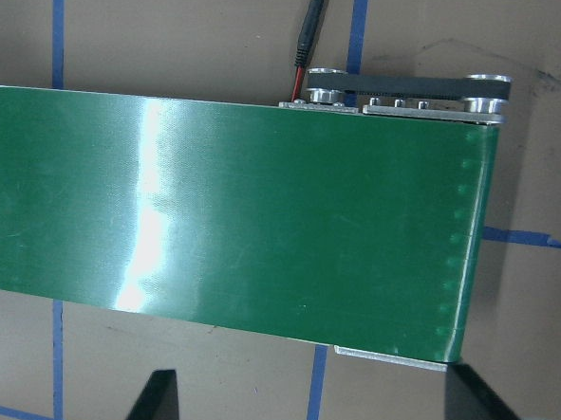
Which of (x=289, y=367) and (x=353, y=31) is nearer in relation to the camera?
(x=353, y=31)

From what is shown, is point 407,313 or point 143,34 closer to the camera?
point 407,313

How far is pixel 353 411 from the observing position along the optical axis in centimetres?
37.2

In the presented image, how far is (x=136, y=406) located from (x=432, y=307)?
209 millimetres

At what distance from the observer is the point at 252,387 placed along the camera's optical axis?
38.4 cm

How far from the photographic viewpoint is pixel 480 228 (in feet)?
0.879

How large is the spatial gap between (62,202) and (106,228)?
0.124ft

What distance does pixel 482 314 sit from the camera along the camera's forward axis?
339mm

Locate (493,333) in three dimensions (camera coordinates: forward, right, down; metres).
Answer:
(0.340, 0.165, 0.096)

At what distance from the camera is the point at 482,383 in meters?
0.130

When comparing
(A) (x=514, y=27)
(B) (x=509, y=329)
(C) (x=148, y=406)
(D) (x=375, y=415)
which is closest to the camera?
(C) (x=148, y=406)

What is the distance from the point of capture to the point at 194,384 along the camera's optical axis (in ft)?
1.293

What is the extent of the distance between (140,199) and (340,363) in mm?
210

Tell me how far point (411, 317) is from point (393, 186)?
85 millimetres

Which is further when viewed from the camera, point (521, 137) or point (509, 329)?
point (509, 329)

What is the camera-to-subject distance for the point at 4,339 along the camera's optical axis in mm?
422

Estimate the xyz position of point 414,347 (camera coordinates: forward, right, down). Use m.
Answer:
(0.284, 0.087, 0.089)

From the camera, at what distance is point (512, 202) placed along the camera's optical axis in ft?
1.056

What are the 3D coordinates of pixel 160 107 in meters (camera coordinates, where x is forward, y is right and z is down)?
(0.288, -0.079, -0.067)

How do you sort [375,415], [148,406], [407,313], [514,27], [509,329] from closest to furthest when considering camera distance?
1. [148,406]
2. [407,313]
3. [514,27]
4. [509,329]
5. [375,415]

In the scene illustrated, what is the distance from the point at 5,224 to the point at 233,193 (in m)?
0.178

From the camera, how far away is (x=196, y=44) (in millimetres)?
342

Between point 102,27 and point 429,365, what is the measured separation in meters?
0.352
